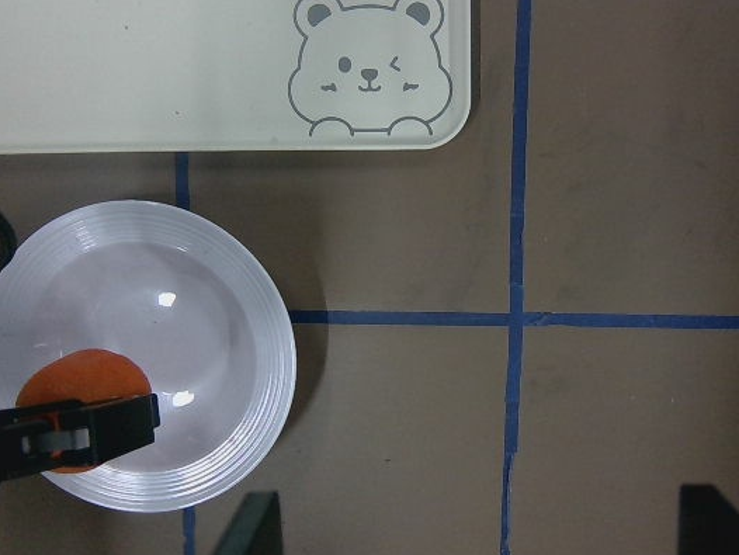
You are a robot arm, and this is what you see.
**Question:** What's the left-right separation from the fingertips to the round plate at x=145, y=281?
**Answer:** left 0.218 m

